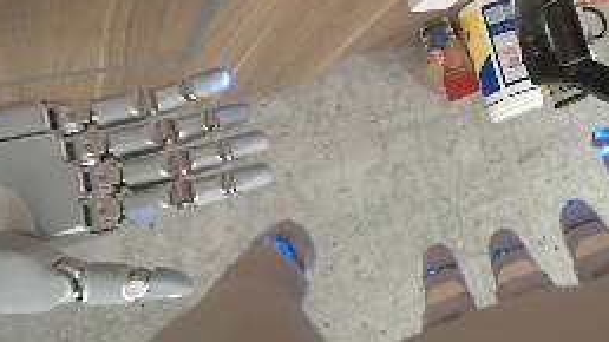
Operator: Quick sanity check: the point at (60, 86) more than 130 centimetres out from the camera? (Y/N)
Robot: N
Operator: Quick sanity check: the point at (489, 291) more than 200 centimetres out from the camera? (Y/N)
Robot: N
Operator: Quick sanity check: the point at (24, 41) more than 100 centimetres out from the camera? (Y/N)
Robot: N
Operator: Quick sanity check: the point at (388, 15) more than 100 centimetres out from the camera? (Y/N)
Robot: N
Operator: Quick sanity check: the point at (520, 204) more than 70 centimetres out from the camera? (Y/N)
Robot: Y
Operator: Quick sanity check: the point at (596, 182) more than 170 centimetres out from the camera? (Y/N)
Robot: N
